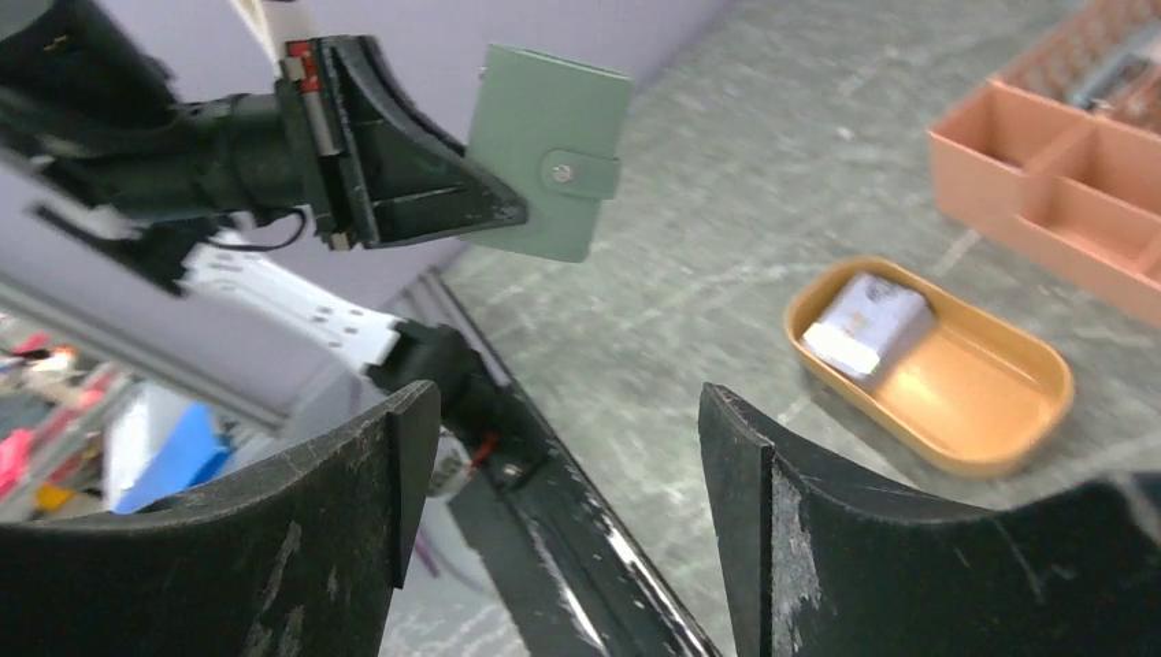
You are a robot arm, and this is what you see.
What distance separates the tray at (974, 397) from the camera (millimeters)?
422 millimeters.

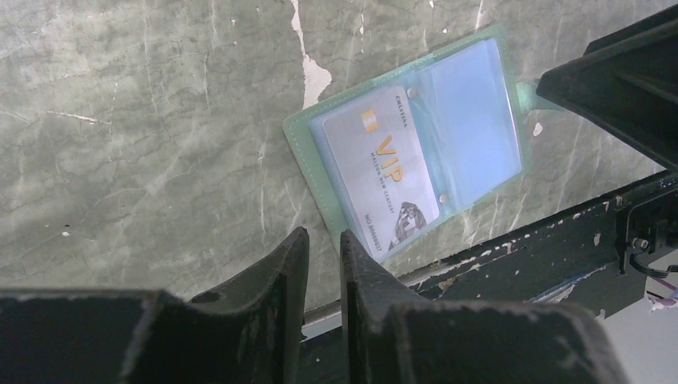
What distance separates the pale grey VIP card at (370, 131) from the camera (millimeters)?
187 millimeters.

